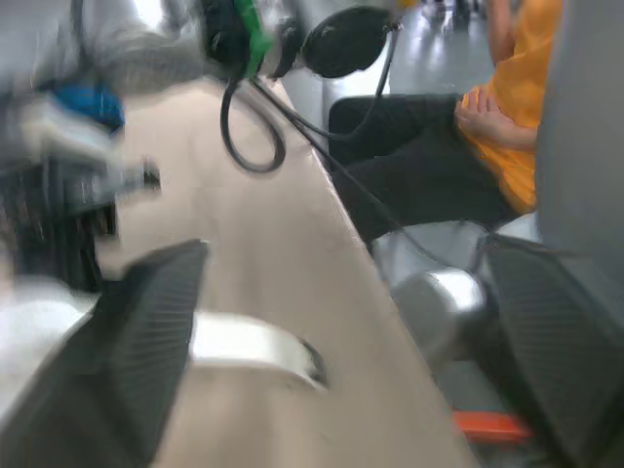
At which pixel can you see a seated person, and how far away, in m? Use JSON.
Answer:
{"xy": [497, 108], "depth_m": 0.849}

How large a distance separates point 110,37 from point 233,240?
139 millimetres

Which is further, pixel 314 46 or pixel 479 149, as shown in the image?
pixel 479 149

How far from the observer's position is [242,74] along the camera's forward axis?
0.257 metres

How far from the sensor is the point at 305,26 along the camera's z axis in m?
0.251

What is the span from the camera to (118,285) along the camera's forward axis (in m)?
0.069

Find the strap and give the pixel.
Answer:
[249, 341]

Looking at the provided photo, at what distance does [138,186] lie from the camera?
6.76 inches

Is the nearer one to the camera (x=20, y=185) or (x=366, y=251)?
(x=20, y=185)

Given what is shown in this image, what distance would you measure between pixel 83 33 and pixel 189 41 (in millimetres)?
55

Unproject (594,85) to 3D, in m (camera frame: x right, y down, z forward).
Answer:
(0.140, -0.073, 0.187)

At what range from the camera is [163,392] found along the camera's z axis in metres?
0.071

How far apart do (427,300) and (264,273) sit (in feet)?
0.576

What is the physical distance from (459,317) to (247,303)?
0.635 ft

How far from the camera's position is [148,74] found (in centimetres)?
22.7

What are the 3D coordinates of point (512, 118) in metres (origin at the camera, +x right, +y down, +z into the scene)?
(0.436, -0.249, 0.829)

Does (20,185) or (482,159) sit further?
(482,159)

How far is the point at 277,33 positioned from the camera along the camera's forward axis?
246mm

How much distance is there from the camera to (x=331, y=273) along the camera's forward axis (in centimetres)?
24.3
